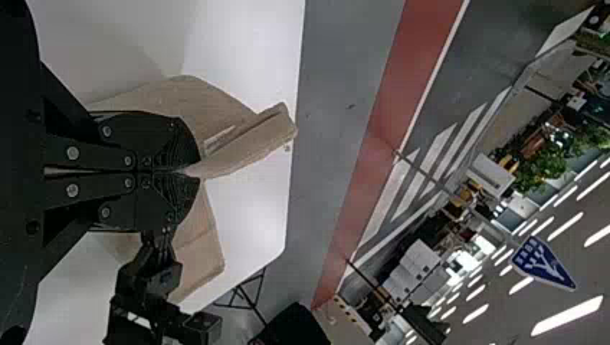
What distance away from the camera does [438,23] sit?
242.3 cm

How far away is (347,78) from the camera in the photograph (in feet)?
6.787

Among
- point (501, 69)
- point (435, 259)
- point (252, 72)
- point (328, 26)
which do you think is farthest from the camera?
point (435, 259)

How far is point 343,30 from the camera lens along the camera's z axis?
1.747 m

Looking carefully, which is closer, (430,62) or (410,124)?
(430,62)

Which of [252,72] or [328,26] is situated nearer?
[252,72]

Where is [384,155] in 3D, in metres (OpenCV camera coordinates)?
(0.895, -0.171, 3.503)

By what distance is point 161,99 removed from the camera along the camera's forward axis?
358 millimetres

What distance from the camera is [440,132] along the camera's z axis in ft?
14.532

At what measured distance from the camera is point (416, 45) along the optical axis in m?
2.410

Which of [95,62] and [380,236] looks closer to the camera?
[95,62]

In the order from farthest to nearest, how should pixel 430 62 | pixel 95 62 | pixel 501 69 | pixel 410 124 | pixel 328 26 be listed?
pixel 501 69 > pixel 410 124 > pixel 430 62 > pixel 328 26 > pixel 95 62

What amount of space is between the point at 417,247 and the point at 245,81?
857.5 cm

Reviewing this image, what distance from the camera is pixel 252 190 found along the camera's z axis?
68.0 cm

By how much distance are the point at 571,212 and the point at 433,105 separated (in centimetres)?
777.2

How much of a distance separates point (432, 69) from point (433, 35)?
17.62 inches

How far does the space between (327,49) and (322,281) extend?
14.652ft

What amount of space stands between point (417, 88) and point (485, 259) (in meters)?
9.815

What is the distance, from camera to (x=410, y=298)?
9.054 m

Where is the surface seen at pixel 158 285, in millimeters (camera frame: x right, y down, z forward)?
(-208, 163, 441)

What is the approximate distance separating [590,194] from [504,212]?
13.227 ft

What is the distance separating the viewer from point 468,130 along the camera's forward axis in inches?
212.66

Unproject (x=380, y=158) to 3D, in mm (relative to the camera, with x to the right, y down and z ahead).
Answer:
(834, -137, 3453)
